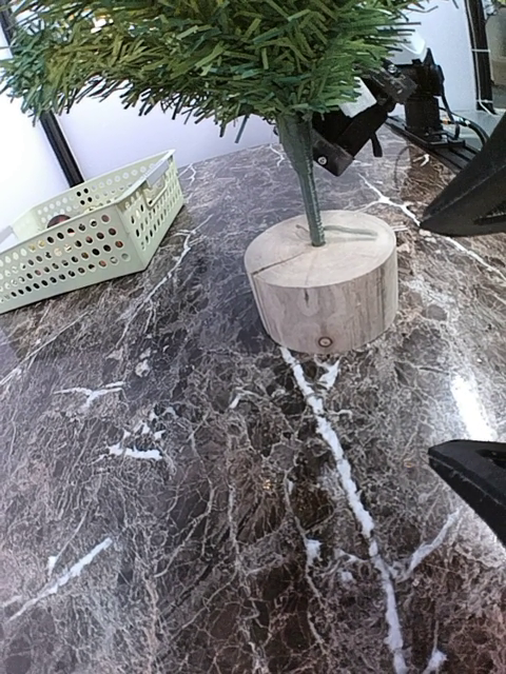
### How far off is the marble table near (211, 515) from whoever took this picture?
Approximately 16 cm.

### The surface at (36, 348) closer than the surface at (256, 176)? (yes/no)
Yes.

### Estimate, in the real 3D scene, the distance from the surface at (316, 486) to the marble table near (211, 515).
Approximately 5 cm.

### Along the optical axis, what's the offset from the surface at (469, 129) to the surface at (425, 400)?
Approximately -29 cm.

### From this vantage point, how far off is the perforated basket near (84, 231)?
Approximately 32 cm.

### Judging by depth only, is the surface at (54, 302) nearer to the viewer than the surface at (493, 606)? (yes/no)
No.

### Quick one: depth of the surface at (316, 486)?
Approximately 16 cm.

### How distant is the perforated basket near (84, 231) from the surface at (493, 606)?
Approximately 41 cm.

